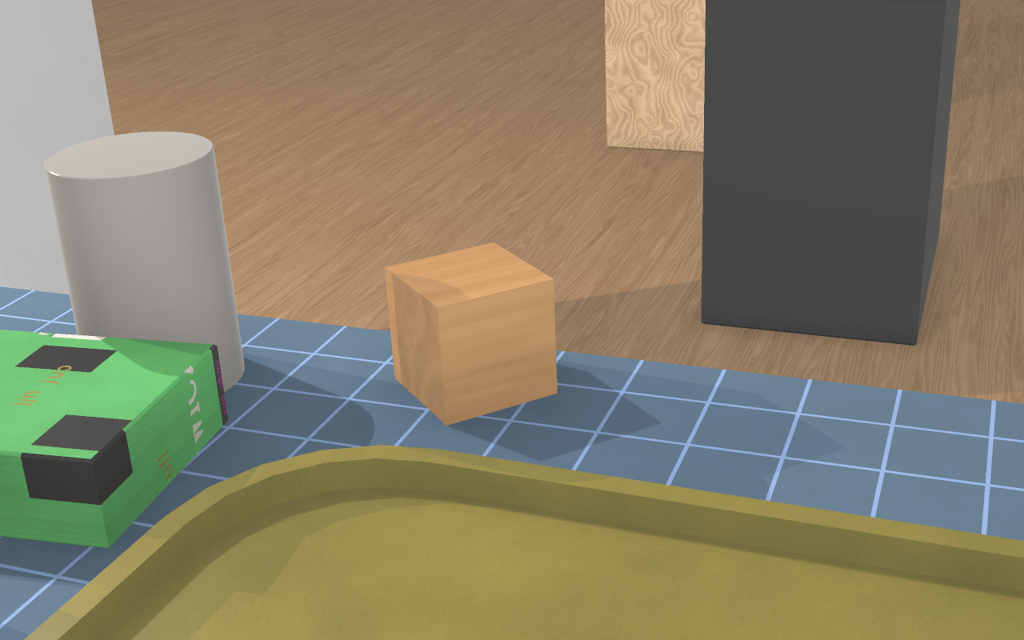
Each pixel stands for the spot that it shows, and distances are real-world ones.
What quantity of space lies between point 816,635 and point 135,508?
0.18m

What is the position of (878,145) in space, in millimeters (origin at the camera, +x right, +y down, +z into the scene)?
(494, -236, 1772)

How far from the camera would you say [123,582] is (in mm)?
313

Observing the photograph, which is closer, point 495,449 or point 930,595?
point 930,595

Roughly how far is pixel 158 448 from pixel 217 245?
77mm

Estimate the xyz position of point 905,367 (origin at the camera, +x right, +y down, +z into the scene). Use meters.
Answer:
(0.541, 0.065, 1.807)

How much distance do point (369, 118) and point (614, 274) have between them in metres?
1.19

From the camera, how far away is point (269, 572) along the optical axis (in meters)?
0.33

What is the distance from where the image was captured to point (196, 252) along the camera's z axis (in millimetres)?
407

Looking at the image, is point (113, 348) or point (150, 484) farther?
point (113, 348)

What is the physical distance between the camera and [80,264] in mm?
403

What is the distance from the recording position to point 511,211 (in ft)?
8.15

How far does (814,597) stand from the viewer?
12.18 inches

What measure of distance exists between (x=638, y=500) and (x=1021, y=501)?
0.10 metres

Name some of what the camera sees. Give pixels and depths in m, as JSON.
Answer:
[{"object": "cylinder", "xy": [146, 242], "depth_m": 0.397}]

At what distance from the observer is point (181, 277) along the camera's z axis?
0.41 m

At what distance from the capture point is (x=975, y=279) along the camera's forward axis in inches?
81.91

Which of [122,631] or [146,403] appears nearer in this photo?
[122,631]
